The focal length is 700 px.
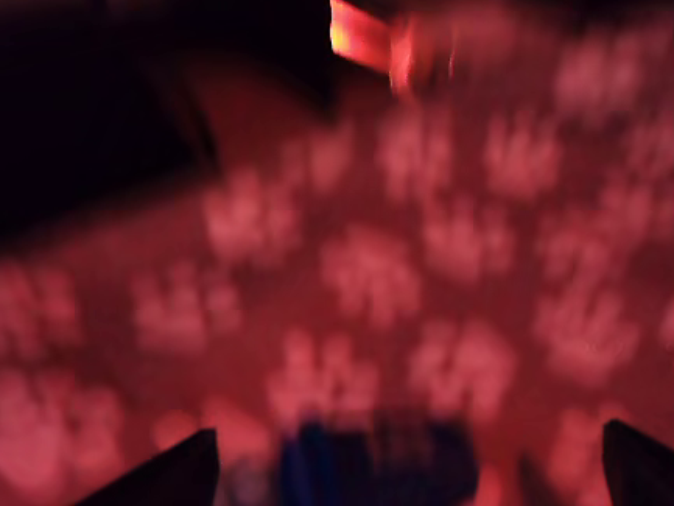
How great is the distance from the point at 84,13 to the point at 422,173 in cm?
18.4

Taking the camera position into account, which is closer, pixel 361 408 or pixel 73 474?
pixel 73 474

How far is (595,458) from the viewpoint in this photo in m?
0.188

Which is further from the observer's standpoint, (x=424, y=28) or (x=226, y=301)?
(x=424, y=28)

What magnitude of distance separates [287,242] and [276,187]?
0.024 m

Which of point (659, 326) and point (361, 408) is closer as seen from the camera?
point (361, 408)

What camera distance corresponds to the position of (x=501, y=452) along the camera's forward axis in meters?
0.189

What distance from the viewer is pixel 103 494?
4.00 inches

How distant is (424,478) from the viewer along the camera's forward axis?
160 mm

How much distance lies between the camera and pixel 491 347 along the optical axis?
0.703 ft

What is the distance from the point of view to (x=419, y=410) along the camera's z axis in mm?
198

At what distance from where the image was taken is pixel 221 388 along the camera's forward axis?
0.193 meters

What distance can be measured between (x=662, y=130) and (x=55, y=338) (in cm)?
24.3

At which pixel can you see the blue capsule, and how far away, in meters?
[374, 480], 0.155 meters

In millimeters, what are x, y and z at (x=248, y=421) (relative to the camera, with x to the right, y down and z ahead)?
(-24, 46, 190)

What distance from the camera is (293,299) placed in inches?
8.61

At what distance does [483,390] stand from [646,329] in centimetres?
6.1

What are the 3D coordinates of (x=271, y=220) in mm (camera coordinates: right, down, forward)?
(-22, -11, 240)
